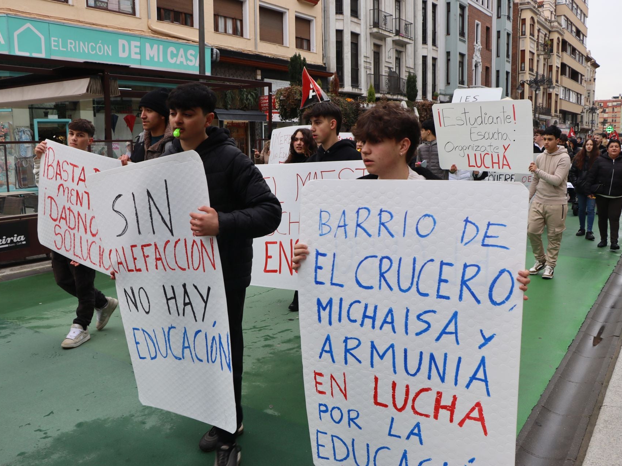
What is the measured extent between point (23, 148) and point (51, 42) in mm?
7441

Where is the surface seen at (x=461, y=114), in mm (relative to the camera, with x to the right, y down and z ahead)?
(1679, -1320, 6453)

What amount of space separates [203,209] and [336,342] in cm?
79

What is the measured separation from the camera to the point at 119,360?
4.20m

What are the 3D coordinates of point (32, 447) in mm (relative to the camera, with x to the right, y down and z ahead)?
(-1469, 1133, 3004)

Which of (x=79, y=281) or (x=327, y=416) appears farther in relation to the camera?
(x=79, y=281)

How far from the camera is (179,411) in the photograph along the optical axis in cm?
277

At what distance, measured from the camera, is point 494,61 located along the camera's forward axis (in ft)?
159

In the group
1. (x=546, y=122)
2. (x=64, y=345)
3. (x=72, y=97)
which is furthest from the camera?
(x=546, y=122)

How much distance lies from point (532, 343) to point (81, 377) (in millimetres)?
3460

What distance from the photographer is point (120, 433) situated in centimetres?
315

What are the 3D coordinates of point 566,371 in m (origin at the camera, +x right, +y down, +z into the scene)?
(1.83, 0.99, 4.16)

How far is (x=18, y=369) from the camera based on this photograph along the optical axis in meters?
4.06

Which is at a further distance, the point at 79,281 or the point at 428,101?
the point at 428,101

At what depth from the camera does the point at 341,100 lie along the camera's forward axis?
702 inches

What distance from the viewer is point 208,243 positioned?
2485 mm

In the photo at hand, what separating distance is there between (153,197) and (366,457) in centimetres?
142

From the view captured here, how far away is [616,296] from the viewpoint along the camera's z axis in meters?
6.37

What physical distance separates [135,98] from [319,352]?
16.0 meters

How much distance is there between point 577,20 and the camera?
250 feet

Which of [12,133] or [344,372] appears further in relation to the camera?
[12,133]

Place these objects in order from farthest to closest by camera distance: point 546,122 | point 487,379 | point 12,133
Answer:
point 546,122 → point 12,133 → point 487,379

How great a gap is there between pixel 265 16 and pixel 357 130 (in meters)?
21.4
